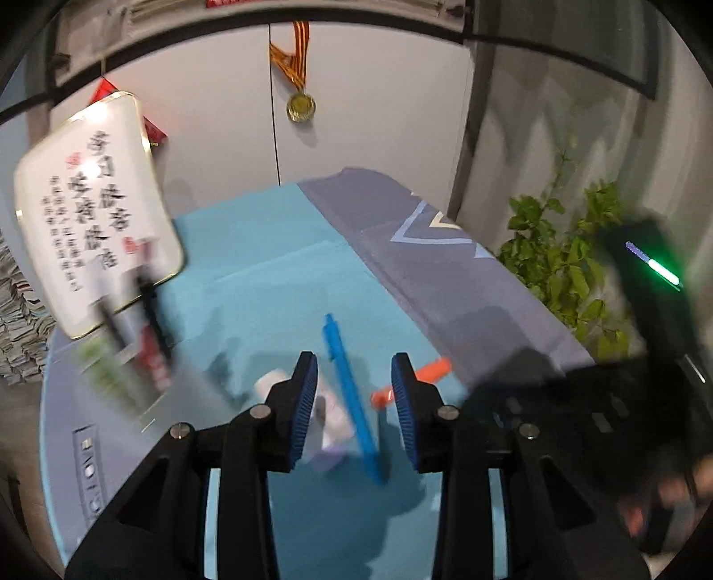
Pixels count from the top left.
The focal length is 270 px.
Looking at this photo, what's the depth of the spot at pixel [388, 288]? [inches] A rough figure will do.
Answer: 10 in.
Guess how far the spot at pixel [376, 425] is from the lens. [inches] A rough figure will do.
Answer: 7 in.
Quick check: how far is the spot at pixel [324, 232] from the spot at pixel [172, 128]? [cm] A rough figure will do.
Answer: 42 cm.
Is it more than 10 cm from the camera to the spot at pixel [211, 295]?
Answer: Yes.
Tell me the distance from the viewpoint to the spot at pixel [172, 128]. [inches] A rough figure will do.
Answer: 15 in.
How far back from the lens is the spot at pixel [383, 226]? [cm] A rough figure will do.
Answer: 34 cm.
